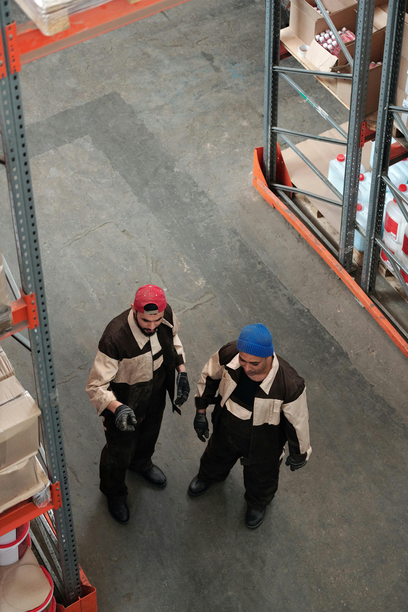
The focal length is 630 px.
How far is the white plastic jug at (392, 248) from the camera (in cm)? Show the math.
Opposite edges: (384, 229), (391, 269)
True size: about 41.3 cm
Size in the image = sqrt((391 - 384)^2 + (269 - 229)^2) = 41 px
Depth = focal length * true size / size in the image = 630 * 41.3 / 41 = 634.6 cm
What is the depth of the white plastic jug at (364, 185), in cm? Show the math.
Opposite edges: (366, 172), (363, 202)
True size: about 31.0 cm
Size in the image = sqrt((366 - 363)^2 + (202 - 172)^2) = 30 px
Depth = focal length * true size / size in the image = 630 * 31.0 / 30 = 651.0 cm
